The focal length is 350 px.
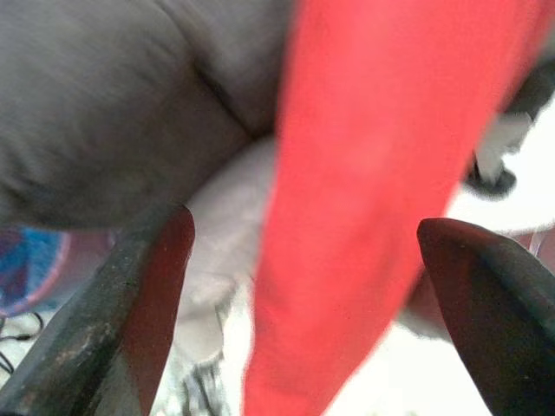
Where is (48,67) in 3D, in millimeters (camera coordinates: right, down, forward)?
(-145, -88, 218)

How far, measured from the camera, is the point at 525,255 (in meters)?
0.07

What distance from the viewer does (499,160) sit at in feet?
2.11

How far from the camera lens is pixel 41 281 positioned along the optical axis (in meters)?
0.59

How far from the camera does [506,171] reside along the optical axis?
0.65 meters

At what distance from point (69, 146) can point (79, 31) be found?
7.6 centimetres

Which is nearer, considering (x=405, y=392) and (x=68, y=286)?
(x=68, y=286)

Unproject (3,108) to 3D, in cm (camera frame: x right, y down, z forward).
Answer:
(-16.8, -5.9, 21.1)

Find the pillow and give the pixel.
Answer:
(372, 173)

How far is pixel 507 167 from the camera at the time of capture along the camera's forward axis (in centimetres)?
66.0

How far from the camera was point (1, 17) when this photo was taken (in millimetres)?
215

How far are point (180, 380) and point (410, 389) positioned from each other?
469 millimetres

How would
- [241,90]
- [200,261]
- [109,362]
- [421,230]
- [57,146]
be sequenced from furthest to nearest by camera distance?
[200,261]
[241,90]
[57,146]
[421,230]
[109,362]

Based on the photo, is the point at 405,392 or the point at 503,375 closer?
the point at 503,375

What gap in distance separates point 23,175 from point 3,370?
2.893 ft

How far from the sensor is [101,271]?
64 millimetres

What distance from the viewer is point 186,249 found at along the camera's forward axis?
0.09m
